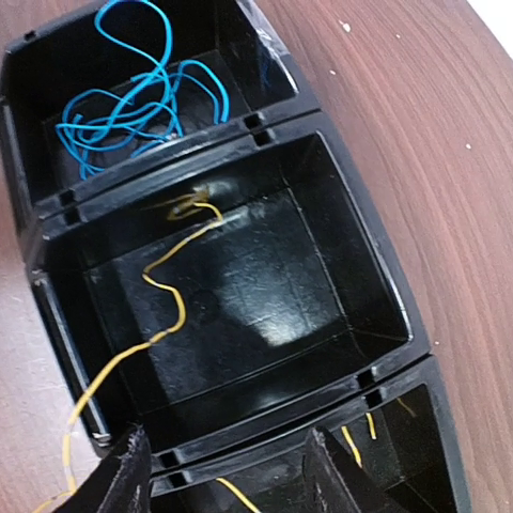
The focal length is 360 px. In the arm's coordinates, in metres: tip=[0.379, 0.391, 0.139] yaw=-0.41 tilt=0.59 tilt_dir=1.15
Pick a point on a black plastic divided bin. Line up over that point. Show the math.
Black plastic divided bin: at (302, 312)
Where the gripper would land: (226, 379)
Offset right in the image ≈ 0.048 m
Offset up in the image ≈ 0.040 m
Image right, in the arm's axes = (cos(yaw), sin(yaw)) = (cos(-0.41), sin(-0.41)) = (0.917, -0.399)
Image up, in the arm's axes = (-sin(yaw), cos(yaw)) = (0.399, 0.917)
Move = offset right × image right + offset up × image up = 0.048 × (0.917, -0.399) + 0.040 × (0.399, 0.917) = (0.060, 0.018) m
Goal = tip + move = (0.379, 0.391) + (0.060, 0.018) = (0.439, 0.409) m
Length of the move = √(0.060² + 0.018²) = 0.063 m
Lined up already (within 0.02 m)? 0.063 ≥ 0.02, so no
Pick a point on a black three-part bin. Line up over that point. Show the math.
Black three-part bin: at (302, 337)
Where the gripper would land: (226, 379)
Offset right in the image ≈ 0.048 m
Offset up in the image ≈ 0.024 m
Image right, in the arm's axes = (cos(yaw), sin(yaw)) = (cos(-0.41), sin(-0.41)) = (0.917, -0.399)
Image up, in the arm's axes = (-sin(yaw), cos(yaw)) = (0.399, 0.917)
Move = offset right × image right + offset up × image up = 0.048 × (0.917, -0.399) + 0.024 × (0.399, 0.917) = (0.054, 0.003) m
Goal = tip + move = (0.379, 0.391) + (0.054, 0.003) = (0.433, 0.394) m
Length of the move = √(0.054² + 0.003²) = 0.054 m
Lined up already (within 0.02 m)? 0.054 ≥ 0.02, so no
